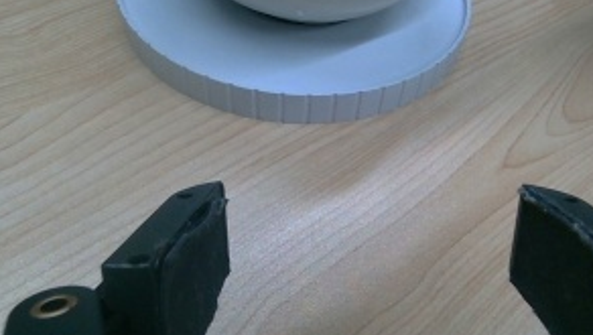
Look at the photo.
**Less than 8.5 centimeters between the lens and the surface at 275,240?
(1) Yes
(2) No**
(2) No

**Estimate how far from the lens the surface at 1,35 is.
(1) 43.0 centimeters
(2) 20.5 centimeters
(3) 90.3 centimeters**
(2) 20.5 centimeters

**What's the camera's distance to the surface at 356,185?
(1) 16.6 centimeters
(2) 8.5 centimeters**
(1) 16.6 centimeters

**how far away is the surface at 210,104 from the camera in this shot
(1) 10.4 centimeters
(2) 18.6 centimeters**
(2) 18.6 centimeters

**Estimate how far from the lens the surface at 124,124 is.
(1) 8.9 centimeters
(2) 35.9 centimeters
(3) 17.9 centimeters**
(3) 17.9 centimeters

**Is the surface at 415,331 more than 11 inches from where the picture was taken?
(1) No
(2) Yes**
(1) No

